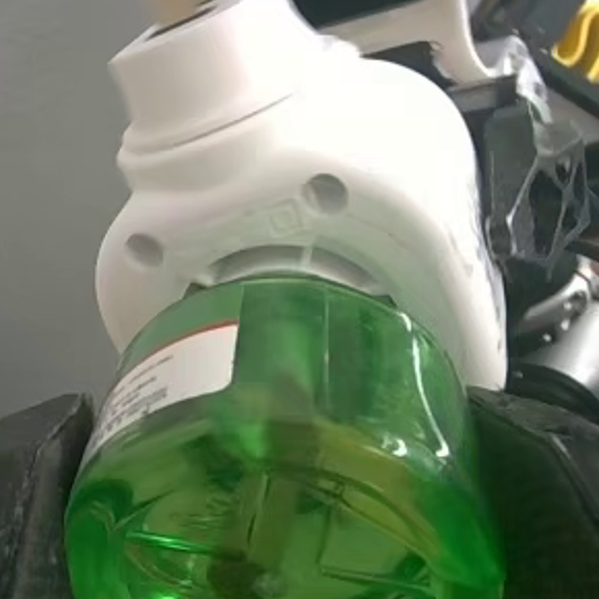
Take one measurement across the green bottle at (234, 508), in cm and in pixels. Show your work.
Physical size ~ 4.2 cm
Endpoints: (66, 546), (474, 456)
Apparent size = sqrt((474 - 66)**2 + (546 - 456)**2) = 418 px
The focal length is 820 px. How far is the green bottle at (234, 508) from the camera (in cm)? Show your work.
Depth = focal length * physical size / apparent size = 820 * 4.2 / 418 = 8.2 cm
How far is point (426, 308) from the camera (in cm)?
10.8
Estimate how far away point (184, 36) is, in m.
0.100
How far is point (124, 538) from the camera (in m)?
0.082
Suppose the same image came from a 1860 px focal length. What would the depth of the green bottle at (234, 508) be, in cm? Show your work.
Depth = focal length * physical size / apparent size = 1860 * 4.2 / 418 = 18.7 cm
